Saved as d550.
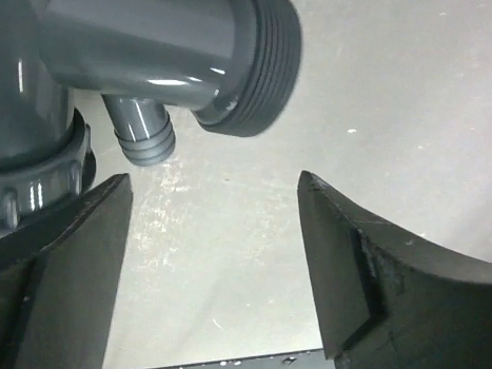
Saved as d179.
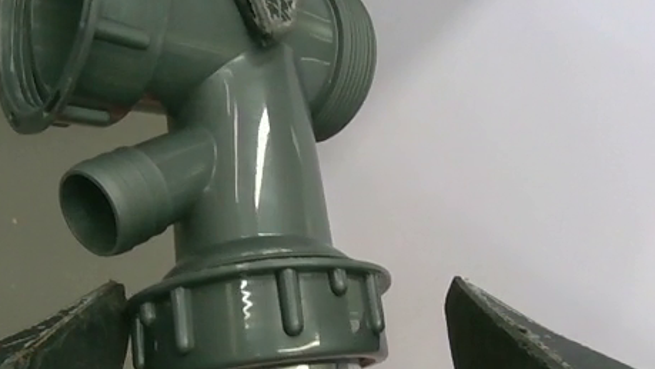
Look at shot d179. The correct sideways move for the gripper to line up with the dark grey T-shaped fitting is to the left.
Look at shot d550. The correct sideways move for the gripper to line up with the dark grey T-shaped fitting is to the left.
